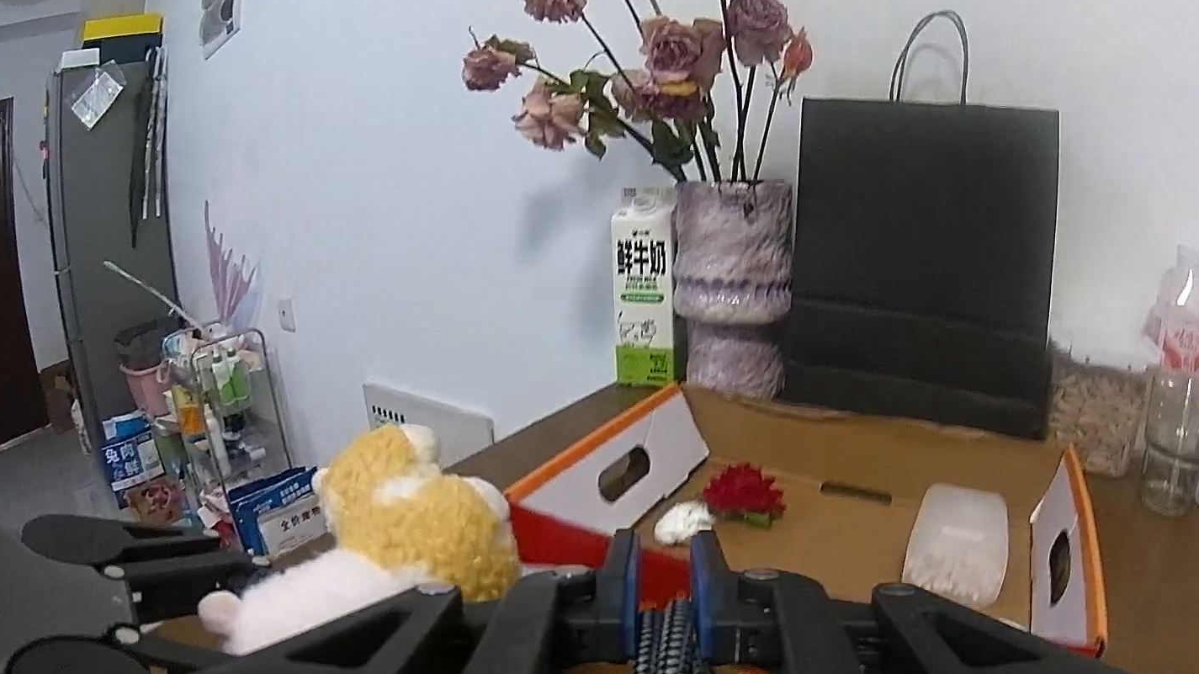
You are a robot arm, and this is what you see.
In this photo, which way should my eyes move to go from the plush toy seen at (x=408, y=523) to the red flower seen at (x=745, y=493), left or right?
Right.
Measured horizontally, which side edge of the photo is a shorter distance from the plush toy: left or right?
Left.
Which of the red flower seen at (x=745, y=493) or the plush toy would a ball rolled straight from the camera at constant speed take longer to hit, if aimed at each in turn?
The red flower.
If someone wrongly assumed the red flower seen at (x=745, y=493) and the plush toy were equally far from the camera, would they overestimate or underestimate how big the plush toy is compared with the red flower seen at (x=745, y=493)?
Overestimate.
